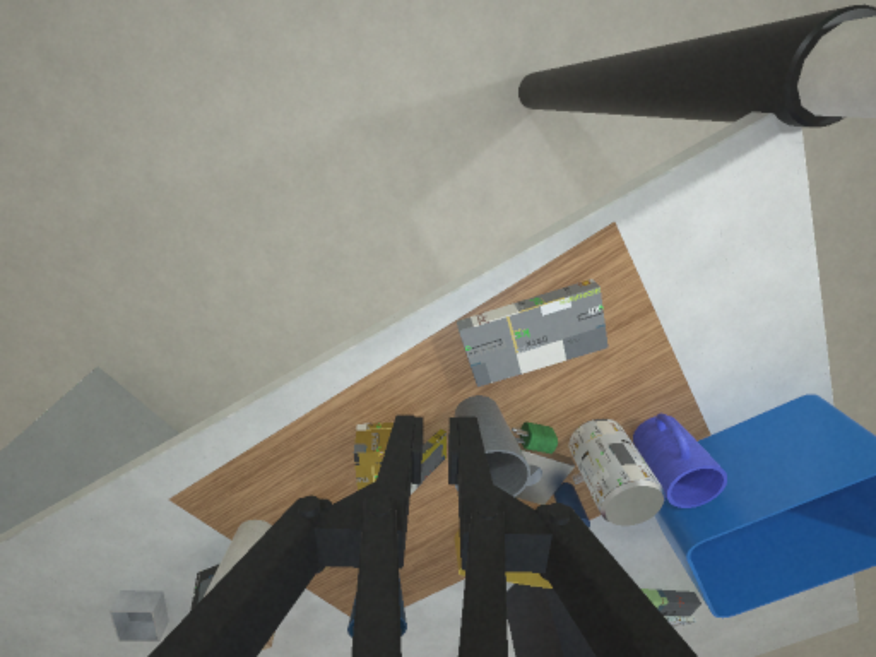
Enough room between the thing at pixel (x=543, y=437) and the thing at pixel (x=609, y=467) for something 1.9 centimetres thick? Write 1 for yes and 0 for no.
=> 1
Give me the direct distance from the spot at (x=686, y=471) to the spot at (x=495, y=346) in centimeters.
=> 26.4
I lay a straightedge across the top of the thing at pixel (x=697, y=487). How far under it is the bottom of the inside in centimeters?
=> 8.7
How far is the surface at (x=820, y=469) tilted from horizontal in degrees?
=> 90
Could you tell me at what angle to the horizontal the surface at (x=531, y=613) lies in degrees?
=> 90
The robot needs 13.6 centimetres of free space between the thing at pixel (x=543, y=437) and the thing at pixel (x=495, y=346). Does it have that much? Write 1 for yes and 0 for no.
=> 0
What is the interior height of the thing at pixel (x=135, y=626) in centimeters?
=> 2.7
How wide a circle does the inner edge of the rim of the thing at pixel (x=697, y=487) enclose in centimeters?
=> 6.2
